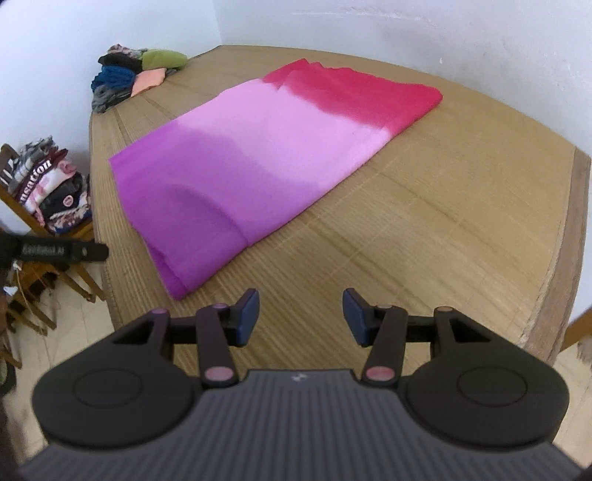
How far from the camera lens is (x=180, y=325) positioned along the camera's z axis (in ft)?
0.284

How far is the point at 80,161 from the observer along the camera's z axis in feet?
3.516

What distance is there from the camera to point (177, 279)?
0.272 metres

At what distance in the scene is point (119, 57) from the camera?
790mm

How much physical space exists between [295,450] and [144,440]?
3.0 centimetres

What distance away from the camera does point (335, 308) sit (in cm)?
23.7

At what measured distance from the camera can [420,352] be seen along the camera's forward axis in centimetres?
17.9

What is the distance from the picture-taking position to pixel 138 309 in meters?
0.260

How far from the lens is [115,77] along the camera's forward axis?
2.734 ft

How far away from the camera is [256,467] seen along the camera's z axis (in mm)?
37

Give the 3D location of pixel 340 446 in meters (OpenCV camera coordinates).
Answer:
(0.007, 0.036, 0.042)

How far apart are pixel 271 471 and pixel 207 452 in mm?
13

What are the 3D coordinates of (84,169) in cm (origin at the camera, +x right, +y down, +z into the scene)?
(-118.7, -46.1, 110.4)

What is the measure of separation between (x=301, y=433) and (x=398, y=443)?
1.9cm

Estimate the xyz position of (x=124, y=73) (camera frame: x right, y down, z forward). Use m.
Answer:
(-0.795, -0.813, 0.844)
